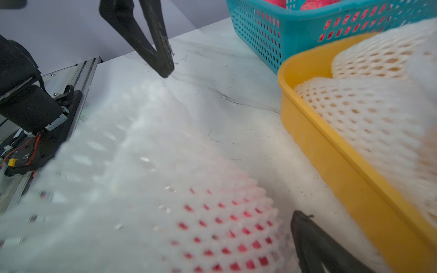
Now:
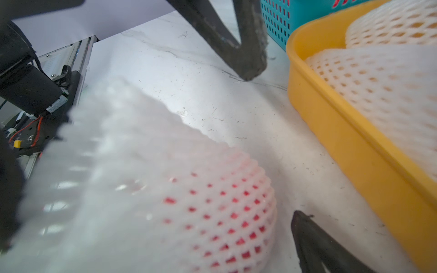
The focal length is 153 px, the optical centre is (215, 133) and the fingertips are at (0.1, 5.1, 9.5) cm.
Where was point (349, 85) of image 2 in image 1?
[335, 114]
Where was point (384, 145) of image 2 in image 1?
[369, 173]
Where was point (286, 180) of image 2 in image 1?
[281, 202]
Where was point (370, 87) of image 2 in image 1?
[354, 118]
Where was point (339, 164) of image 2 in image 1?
[332, 188]
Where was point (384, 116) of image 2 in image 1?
[368, 146]
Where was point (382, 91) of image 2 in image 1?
[364, 123]
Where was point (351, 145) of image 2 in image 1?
[341, 171]
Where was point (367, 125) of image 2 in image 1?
[352, 153]
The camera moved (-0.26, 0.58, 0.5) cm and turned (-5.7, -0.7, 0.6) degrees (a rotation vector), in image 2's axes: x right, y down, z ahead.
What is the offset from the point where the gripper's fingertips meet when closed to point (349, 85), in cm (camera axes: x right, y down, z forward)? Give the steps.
In image 1: (335, 114)
Lens distortion: small, but non-square pixels can throw off triangulation
Depth by eye ≈ 10.3 cm
Right of the camera ≈ 9.0 cm
Down from the camera ≈ -3.0 cm
From the fingertips = (right, down, depth) - fingertips = (9.0, -3.0, 10.3) - (0.1, 5.1, 9.5) = (8.9, -8.1, 0.8) cm
Between the fingers? no
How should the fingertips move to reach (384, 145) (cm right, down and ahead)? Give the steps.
In image 1: (369, 173)
Lens distortion: small
Without the rotation = (369, 173) rotated by (5.7, 0.7, -0.6) degrees = (370, 156)
Shift in x = 370 - 384 = -14 px
Pixels from centre = 370 - 215 = 155 px
Depth = (focal length * move right - pixels from centre * move ahead) / shift = (153 * (-0.26) - 155 * 0.5) / (-14) = (-39.78 - 77.5) / (-14) = -117.28 / (-14) = 8.4 cm
Right of the camera = (x - centre x) * depth / focal length = (384 - 215) * 8.4 / 153 = 9.3 cm
Down from the camera = (y - centre y) * depth / focal length = (145 - 133) * 8.4 / 153 = 0.7 cm
From the fingertips = (right, down, depth) - fingertips = (9.3, 0.7, 8.4) - (0.1, 5.1, 9.5) = (9.2, -4.4, -1.1) cm
Between the fingers? no
